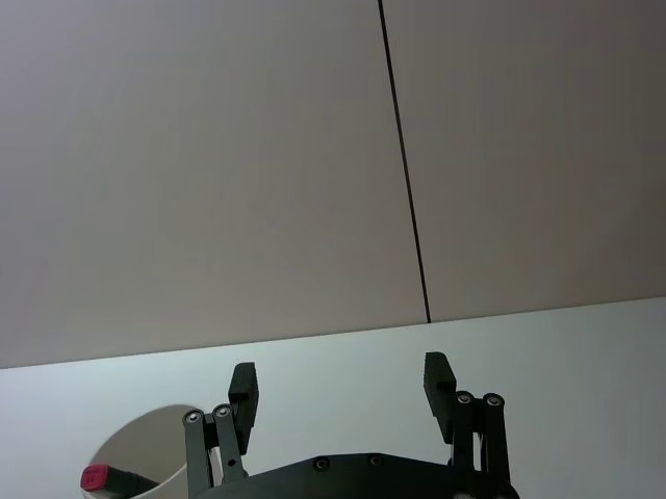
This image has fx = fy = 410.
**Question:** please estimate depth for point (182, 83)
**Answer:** Around 19.1 in

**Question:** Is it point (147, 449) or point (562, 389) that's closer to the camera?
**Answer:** Point (147, 449)

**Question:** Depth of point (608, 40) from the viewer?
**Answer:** Around 15.9 in

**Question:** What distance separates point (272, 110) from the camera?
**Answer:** Around 19.0 in

